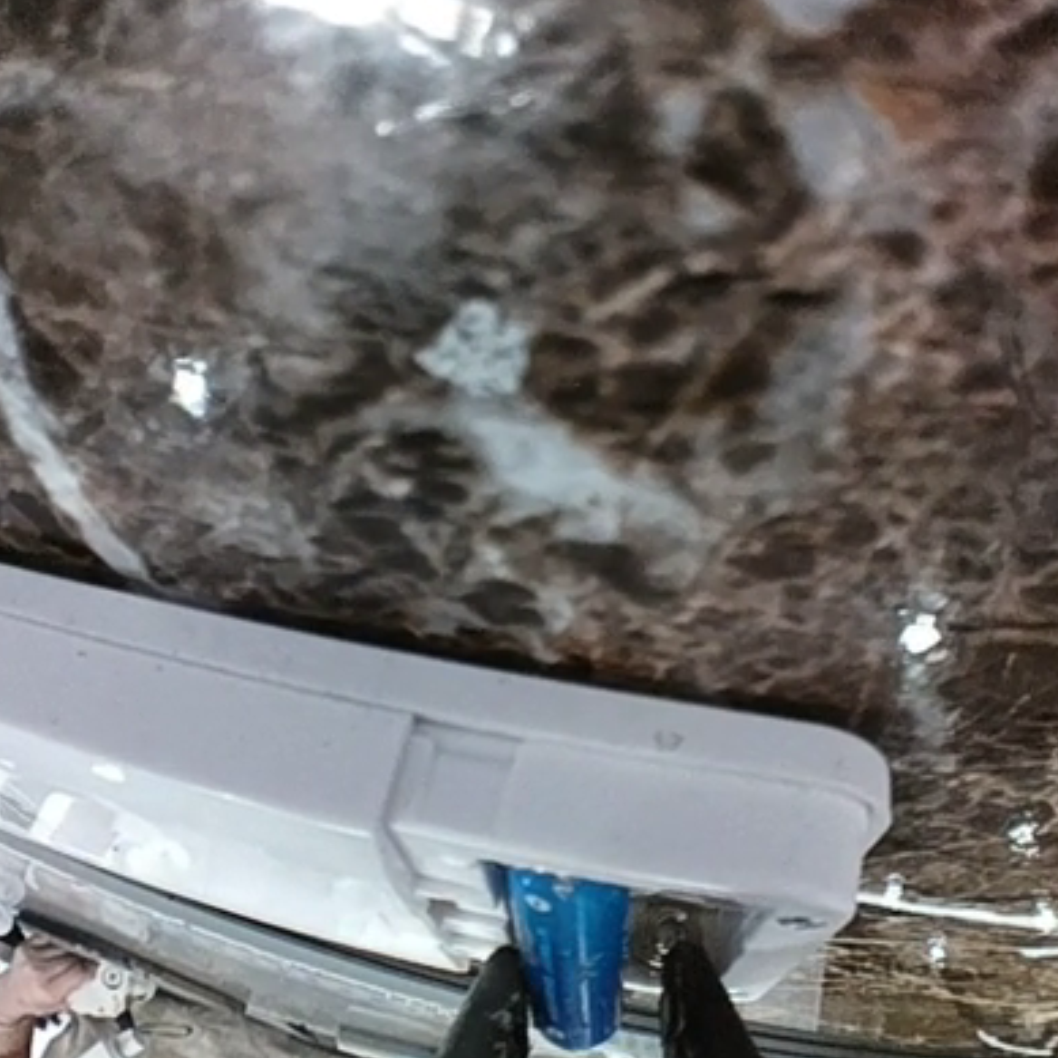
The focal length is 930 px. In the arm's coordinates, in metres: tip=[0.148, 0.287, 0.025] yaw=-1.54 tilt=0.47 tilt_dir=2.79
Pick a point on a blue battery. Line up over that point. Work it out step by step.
Blue battery: at (572, 926)
Where the gripper would land: (617, 862)
Error right in the image: about -0.002 m
Error up in the image: about 0.028 m, ignoring height (the point only appears below the landing spot because of the viewpoint)
Image right, in the arm's axes = (cos(yaw), sin(yaw)) = (cos(-1.54), sin(-1.54)) = (0.031, -1.000)
Image up, in the arm's axes = (-sin(yaw), cos(yaw)) = (1.000, 0.031)
Move = error right * image right + error up * image up = -0.002 * (0.031, -1.000) + 0.028 * (1.000, 0.031) = (0.028, 0.003) m
New position = tip + move = (0.148, 0.287) + (0.028, 0.003) = (0.176, 0.290) m
Distance to move = sqrt(0.028^2 + 0.003^2) = 0.028 m
Lined up before moving (within 0.02 m)? 0.028 >= 0.02, so no
